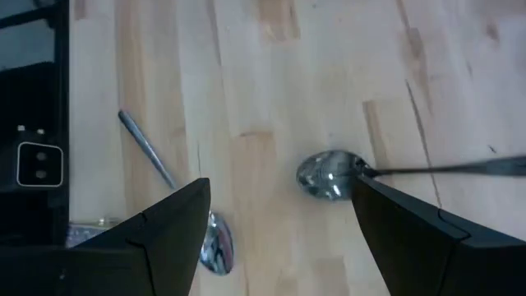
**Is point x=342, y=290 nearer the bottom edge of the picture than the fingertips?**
Yes.

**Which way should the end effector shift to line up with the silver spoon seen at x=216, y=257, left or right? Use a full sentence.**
To line up with the silver spoon seen at x=216, y=257, the gripper must shift left.

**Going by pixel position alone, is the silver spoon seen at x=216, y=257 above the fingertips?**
No.

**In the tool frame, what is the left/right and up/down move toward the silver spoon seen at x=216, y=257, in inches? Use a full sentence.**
The sideways and vertical offset from the gripper's axis to the silver spoon seen at x=216, y=257 is 2 inches left and 5 inches down.

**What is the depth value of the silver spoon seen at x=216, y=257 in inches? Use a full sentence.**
From where the picture was taken, the silver spoon seen at x=216, y=257 is about 9 inches away.

